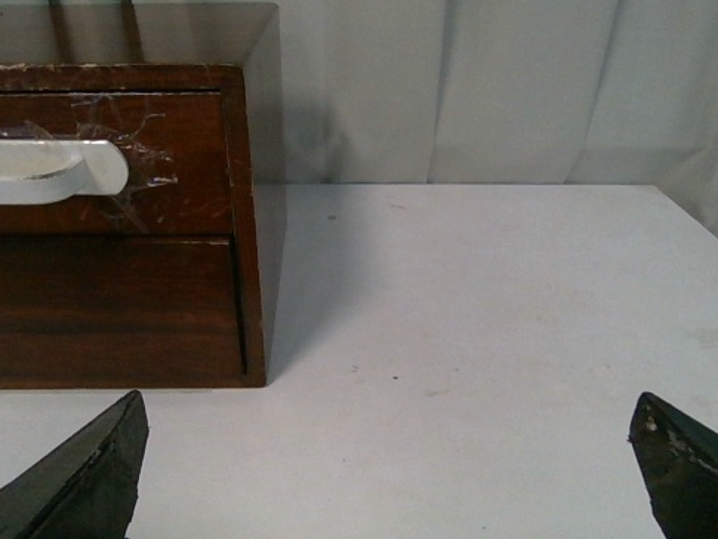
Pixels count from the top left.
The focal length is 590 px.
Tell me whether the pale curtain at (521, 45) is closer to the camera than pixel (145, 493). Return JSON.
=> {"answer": false}
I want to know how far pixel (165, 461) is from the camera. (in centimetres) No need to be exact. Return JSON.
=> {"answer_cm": 33}
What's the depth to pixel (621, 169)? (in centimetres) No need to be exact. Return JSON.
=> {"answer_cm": 67}
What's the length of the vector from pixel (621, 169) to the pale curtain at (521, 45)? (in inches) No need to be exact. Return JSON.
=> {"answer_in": 8}
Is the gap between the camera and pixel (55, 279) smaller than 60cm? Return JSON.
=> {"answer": true}
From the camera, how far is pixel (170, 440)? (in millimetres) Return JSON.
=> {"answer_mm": 347}
